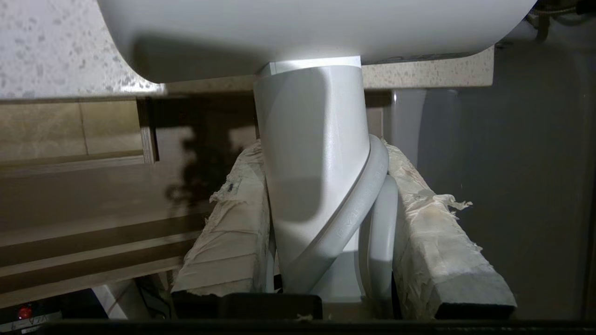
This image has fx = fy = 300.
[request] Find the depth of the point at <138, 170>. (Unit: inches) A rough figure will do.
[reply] 27 inches
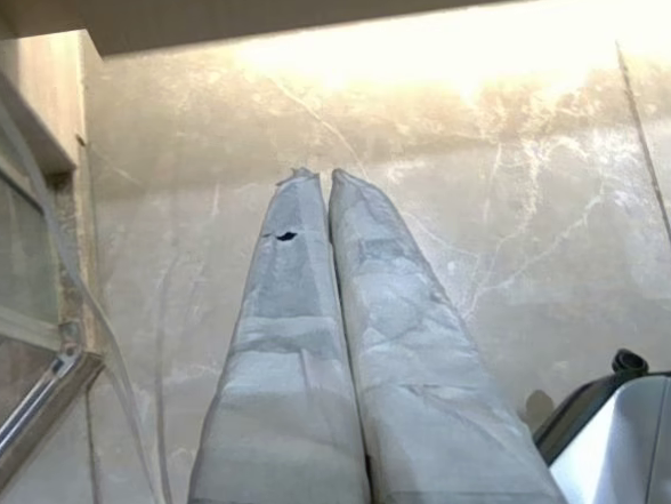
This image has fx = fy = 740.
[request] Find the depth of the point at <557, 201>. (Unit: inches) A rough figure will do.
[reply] 29 inches
